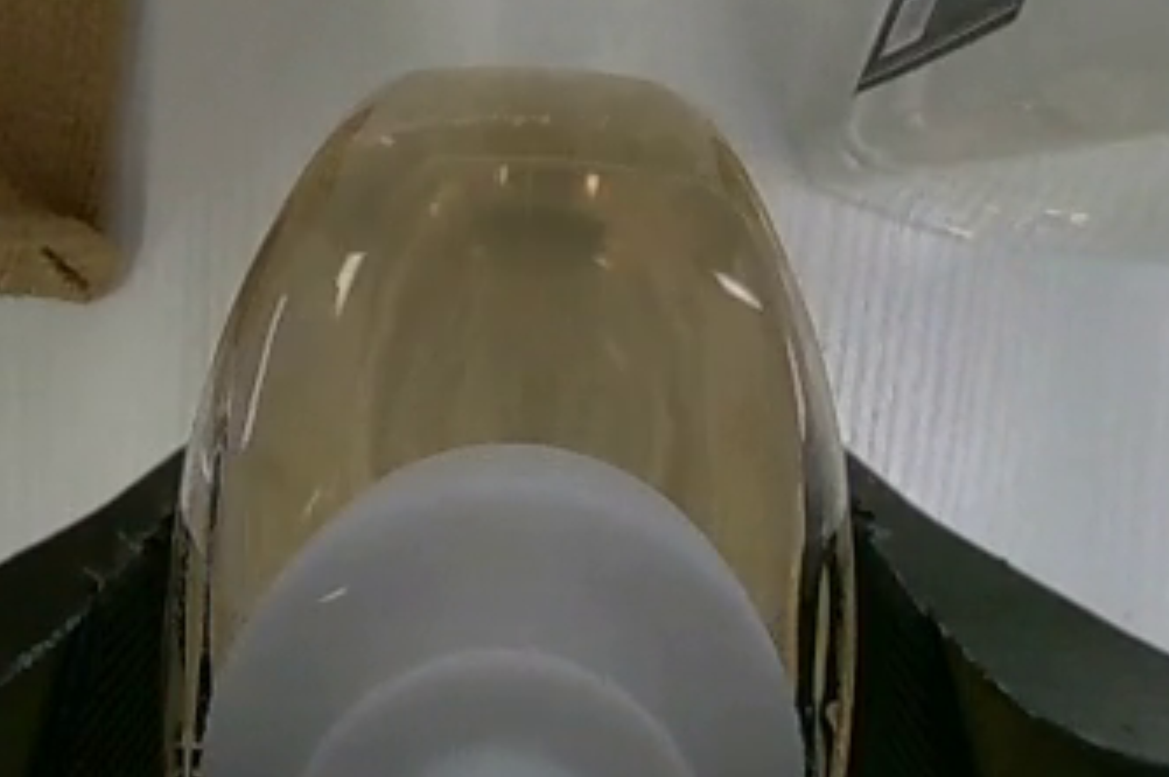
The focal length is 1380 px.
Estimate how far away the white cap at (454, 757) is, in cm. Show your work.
True size ~ 3.3 cm
Edges: (204, 757), (803, 757)
Size in the image = 803 - 204 = 599 px
Distance from the camera = focal length * true size / size in the image = 1380 * 3.3 / 599 = 7.6 cm
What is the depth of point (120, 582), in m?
0.095
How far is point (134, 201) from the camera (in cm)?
25.0
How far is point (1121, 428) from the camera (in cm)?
25.1
